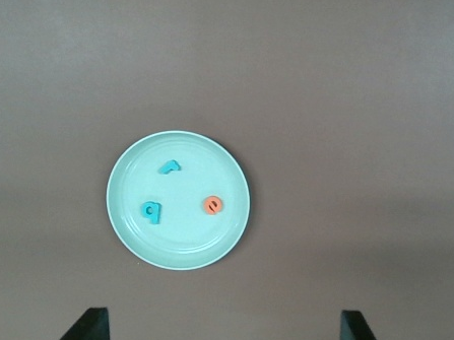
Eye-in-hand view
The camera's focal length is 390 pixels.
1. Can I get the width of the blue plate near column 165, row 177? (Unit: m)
Roughly 0.198 m
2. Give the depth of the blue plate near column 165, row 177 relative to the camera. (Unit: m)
Roughly 0.559 m
